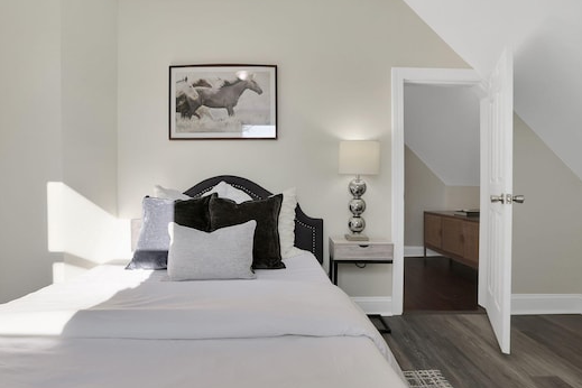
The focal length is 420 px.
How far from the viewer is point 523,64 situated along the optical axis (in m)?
3.12

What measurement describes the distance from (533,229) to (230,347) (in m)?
3.18

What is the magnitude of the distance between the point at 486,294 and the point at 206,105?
9.11ft

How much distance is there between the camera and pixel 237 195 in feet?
10.7

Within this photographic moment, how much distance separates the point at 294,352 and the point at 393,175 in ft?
7.97

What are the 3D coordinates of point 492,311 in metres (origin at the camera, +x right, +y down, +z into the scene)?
(1.46, 0.85, 3.04)

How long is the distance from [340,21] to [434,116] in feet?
6.76

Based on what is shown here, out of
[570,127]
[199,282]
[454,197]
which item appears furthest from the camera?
[454,197]

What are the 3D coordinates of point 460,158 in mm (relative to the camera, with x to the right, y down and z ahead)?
(2182, -455, 5398)

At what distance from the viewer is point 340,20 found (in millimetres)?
3514

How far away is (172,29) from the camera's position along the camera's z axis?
11.3ft

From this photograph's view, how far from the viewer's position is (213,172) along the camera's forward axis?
347 cm

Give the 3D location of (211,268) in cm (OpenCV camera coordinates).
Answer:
(-43, 40, 222)

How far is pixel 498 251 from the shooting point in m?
2.84

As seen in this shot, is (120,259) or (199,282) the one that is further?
(120,259)

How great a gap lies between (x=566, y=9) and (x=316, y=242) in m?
2.25

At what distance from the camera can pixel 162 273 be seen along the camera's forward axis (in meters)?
2.46

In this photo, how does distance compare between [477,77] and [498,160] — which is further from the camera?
[477,77]

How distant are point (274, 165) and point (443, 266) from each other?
337cm

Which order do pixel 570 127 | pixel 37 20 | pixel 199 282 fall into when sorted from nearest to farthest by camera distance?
pixel 199 282 → pixel 37 20 → pixel 570 127

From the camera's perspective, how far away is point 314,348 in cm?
140

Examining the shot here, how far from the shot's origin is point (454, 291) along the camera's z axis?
14.3 feet

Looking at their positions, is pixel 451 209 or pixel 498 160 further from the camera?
pixel 451 209
